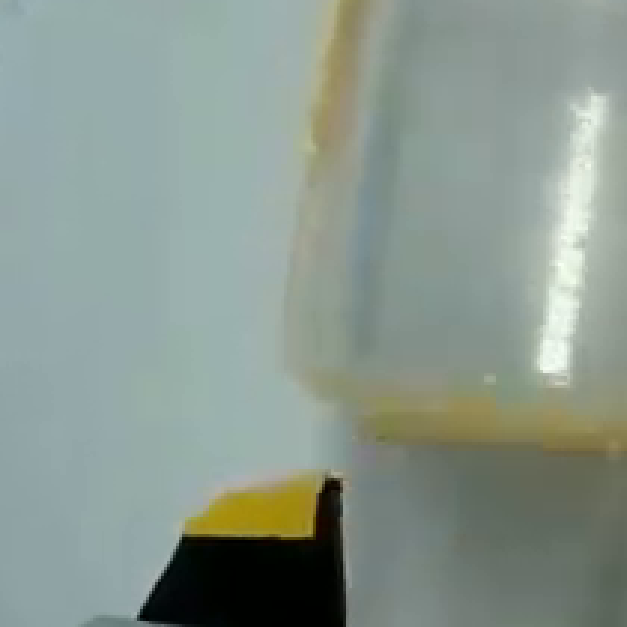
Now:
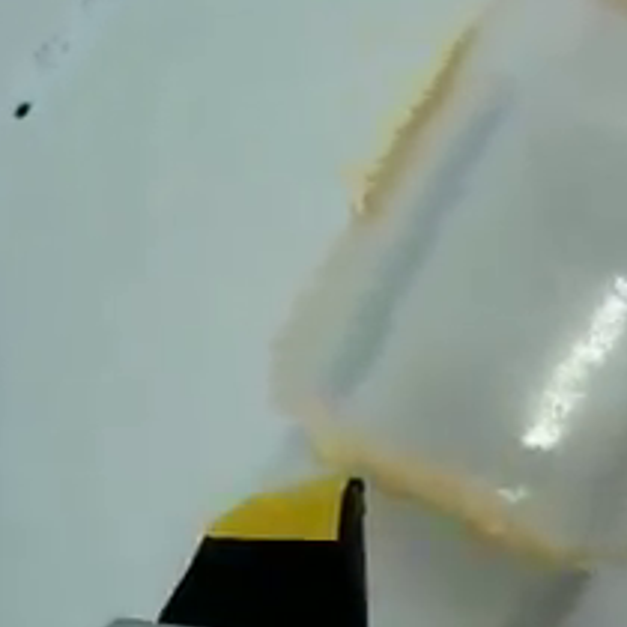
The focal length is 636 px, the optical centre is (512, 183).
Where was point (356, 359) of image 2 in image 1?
[364, 300]
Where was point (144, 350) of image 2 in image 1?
[150, 383]
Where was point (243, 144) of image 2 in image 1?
[174, 138]
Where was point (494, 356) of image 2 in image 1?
[501, 242]
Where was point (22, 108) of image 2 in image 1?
out of view
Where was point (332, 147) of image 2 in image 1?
[263, 104]
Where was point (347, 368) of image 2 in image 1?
[359, 312]
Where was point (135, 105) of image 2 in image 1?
[56, 148]
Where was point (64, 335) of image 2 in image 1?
[67, 405]
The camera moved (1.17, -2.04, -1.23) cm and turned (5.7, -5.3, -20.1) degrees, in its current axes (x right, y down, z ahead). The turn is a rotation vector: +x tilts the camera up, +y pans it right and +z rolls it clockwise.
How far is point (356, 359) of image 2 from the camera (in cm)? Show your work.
Match in image 1: (364, 300)
Lens distortion: too large to triangulate
Depth by eye ~ 21.5 cm
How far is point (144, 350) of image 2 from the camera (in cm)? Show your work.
Match in image 1: (150, 383)
Lens distortion: too large to triangulate
Depth by eye ~ 21.2 cm
